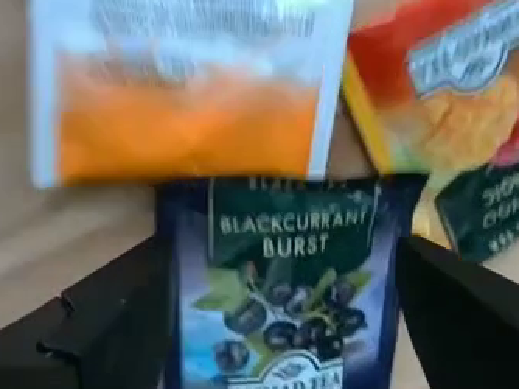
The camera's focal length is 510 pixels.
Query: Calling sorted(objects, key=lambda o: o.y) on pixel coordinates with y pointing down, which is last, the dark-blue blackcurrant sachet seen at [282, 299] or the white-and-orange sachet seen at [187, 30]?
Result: the dark-blue blackcurrant sachet
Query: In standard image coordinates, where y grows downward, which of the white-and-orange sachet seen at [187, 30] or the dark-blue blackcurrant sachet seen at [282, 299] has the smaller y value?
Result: the white-and-orange sachet
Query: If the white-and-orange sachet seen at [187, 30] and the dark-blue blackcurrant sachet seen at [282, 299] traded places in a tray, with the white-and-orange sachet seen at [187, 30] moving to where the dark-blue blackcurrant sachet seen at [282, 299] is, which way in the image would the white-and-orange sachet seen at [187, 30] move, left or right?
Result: right
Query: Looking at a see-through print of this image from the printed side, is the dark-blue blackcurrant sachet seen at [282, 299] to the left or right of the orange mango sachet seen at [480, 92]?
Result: left
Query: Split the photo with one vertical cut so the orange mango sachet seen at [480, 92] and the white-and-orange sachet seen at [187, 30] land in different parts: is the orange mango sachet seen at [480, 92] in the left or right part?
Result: right
